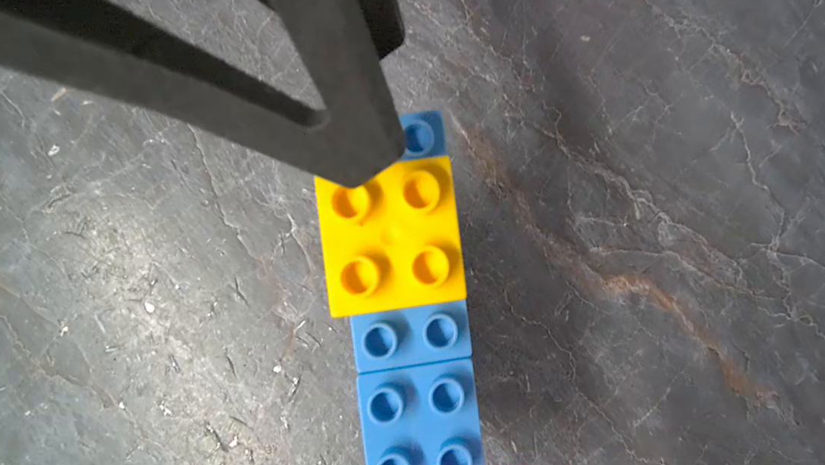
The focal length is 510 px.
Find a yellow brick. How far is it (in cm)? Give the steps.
Pixel: (388, 221)
Edge pixels: (322, 245), (458, 228)
Apparent size = sqrt((458 - 322)**2 + (245 - 228)**2) = 137 px
True size ~ 3.2 cm
Depth = focal length * true size / apparent size = 510 * 3.2 / 137 = 11.9 cm
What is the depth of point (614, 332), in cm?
21.8
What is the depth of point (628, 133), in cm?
21.9
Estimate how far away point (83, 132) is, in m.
0.21
